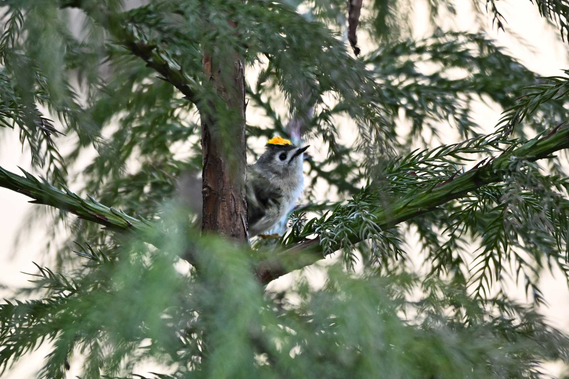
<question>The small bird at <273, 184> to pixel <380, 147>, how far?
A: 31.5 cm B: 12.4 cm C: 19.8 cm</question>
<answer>C</answer>
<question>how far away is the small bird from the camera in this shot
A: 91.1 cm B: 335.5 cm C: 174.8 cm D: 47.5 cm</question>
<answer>D</answer>
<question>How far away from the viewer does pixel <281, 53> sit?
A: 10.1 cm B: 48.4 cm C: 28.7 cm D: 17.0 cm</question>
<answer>C</answer>
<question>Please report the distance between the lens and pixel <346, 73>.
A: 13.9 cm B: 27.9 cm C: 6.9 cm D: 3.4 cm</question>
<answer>B</answer>
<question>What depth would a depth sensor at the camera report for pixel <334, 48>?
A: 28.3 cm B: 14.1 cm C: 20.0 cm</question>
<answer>A</answer>
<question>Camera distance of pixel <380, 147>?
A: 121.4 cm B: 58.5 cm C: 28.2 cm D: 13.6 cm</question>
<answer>C</answer>
